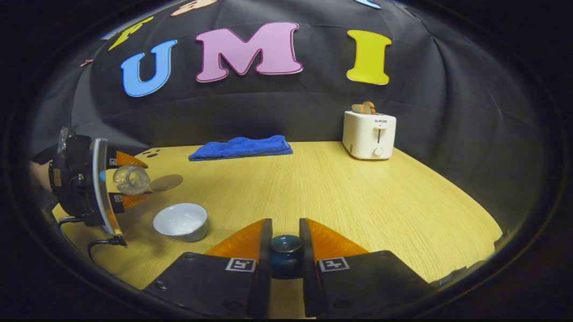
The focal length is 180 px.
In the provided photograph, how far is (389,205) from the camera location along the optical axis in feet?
0.913

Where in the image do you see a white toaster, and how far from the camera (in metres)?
(369, 133), 0.457 metres

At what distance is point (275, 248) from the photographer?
99 mm

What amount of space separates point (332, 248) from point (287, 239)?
0.035 metres

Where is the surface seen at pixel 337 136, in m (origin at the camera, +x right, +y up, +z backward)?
(0.213, 0.115, -0.687)

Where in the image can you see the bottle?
[131, 179]

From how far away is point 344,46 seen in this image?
0.473 m

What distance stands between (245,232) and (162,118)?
74.5cm

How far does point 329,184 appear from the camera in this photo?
37.5cm

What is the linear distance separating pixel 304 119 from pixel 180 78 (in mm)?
535

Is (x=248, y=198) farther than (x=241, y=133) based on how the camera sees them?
No

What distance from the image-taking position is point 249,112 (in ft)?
2.000

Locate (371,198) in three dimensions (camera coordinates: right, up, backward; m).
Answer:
(0.173, -0.086, -0.309)

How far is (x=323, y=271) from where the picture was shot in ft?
0.201

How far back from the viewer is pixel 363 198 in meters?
0.313

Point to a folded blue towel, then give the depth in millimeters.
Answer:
(240,147), 615 millimeters

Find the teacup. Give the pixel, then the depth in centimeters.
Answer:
(181, 221), 22.5 centimeters

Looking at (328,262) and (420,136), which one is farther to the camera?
(420,136)

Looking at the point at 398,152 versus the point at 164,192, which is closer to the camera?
the point at 164,192

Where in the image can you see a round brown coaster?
(165,182)

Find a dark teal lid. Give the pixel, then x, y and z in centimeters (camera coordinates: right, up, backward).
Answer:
(285, 254), at (0.0, -6.8, -9.5)

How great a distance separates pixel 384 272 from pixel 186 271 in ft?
0.293

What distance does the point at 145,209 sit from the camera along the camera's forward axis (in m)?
0.270
